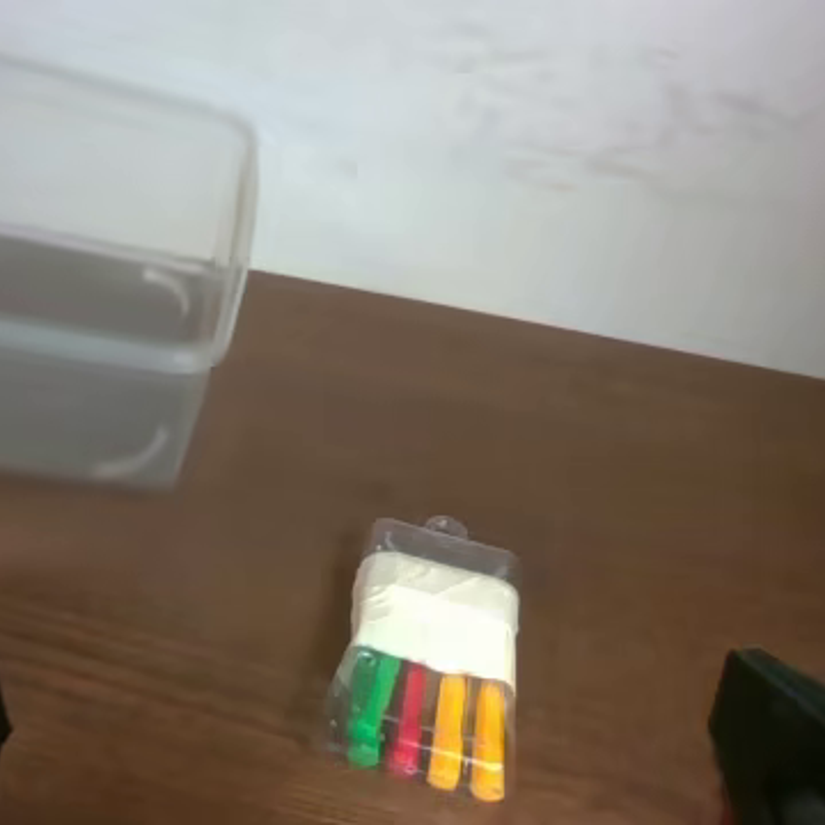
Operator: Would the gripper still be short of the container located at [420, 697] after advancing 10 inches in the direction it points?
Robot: no
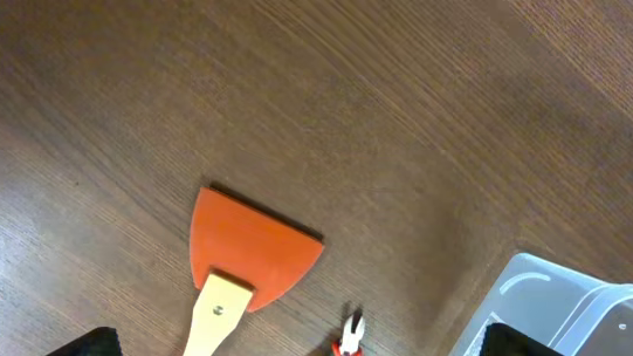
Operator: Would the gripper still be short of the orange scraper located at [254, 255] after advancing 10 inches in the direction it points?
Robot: no
